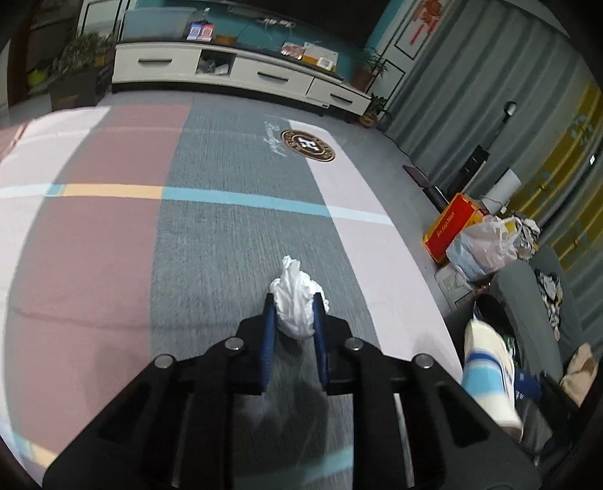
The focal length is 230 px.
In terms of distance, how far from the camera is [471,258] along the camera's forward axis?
0.772m

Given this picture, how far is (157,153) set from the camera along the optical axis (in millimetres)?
187

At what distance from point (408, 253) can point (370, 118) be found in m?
2.248

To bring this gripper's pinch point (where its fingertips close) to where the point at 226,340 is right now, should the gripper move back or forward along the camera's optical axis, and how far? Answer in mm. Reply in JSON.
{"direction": "back", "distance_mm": 50}

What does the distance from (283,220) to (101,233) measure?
5.72 inches

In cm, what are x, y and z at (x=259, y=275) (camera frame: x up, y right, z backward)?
(-2.2, -2.2, -15.3)

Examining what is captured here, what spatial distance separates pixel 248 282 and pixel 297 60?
1.776 m

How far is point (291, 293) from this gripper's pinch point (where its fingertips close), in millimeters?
15

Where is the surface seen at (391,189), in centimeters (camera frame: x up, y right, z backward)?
(33.6, 62.1, -134.5)

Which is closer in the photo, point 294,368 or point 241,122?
point 294,368

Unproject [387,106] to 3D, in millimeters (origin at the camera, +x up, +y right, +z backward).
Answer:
(1469, 1024, -2046)

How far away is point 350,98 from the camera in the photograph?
1631 mm

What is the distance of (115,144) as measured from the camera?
173 mm

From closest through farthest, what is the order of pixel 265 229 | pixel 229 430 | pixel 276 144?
pixel 229 430
pixel 265 229
pixel 276 144

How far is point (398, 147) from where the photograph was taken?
2.134m

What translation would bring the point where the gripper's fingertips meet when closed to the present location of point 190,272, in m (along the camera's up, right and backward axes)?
(0.016, -0.064, -0.004)

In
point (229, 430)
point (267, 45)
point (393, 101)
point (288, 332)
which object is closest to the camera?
point (229, 430)

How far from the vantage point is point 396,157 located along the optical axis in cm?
185.5

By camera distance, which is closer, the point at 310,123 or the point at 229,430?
the point at 229,430

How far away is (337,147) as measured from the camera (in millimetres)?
340

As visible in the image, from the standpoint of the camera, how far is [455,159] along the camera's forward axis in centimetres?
158.3

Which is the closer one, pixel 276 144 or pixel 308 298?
pixel 308 298

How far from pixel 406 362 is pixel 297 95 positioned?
1.837 metres

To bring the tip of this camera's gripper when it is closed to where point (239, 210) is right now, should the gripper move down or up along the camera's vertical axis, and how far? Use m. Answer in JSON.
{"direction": "up", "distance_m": 0.060}

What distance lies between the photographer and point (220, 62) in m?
1.155

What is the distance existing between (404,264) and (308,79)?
170.7 centimetres

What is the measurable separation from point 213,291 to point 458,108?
237.3cm
